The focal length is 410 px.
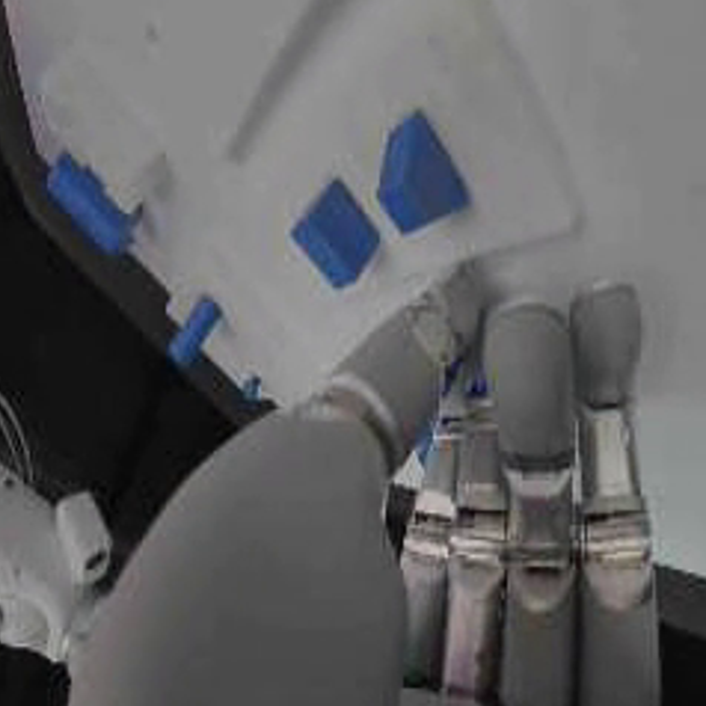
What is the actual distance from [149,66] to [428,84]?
4.40 inches

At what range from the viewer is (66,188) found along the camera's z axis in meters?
0.212

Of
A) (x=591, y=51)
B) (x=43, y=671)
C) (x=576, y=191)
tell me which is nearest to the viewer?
(x=591, y=51)

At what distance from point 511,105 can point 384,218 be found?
0.158 feet

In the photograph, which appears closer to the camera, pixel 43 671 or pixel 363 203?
pixel 363 203

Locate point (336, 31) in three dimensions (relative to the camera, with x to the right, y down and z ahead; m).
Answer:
(-0.004, -0.065, 0.092)

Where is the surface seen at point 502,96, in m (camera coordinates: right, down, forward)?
(0.030, -0.044, 0.076)

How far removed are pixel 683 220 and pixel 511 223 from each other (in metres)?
0.040

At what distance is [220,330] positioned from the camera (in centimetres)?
28.5

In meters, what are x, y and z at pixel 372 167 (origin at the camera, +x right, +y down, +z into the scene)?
(0.005, -0.041, 0.107)

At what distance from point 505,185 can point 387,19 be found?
0.134 ft

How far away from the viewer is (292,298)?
8.13 inches

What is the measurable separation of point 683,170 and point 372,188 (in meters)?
0.078

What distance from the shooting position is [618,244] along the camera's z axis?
8.5 centimetres

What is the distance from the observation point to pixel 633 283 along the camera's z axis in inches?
3.48

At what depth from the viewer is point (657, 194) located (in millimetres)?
71

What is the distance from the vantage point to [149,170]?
184mm

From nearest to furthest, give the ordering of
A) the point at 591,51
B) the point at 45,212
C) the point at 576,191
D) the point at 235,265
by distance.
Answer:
the point at 591,51 → the point at 576,191 → the point at 235,265 → the point at 45,212

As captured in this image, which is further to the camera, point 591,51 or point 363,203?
point 363,203

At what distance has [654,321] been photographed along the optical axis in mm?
89

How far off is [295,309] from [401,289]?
82 millimetres

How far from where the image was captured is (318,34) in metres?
0.094
